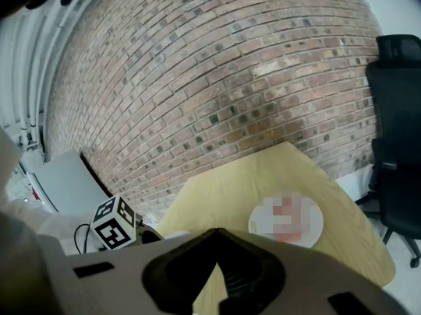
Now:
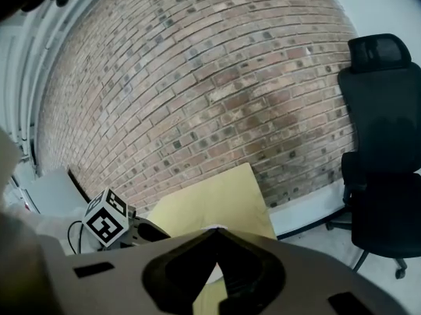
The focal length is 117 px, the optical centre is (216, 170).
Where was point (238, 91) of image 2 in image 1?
[282, 69]
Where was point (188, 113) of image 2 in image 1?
[229, 85]
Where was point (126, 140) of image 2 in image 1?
[153, 114]
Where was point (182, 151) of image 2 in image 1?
[218, 126]
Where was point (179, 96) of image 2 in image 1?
[221, 68]
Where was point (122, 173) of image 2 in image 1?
[145, 152]
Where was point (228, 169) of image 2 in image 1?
[266, 148]
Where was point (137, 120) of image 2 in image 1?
[169, 92]
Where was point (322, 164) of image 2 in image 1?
[350, 150]
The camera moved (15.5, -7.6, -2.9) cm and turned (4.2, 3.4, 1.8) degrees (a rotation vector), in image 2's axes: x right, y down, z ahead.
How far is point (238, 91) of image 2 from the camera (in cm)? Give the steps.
Match in image 1: (282, 69)
Lens distortion: too large to triangulate
Estimated depth ≈ 45.7 cm
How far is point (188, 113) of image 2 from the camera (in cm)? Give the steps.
Match in image 1: (229, 85)
Lens distortion: too large to triangulate
Estimated depth ≈ 51.8 cm
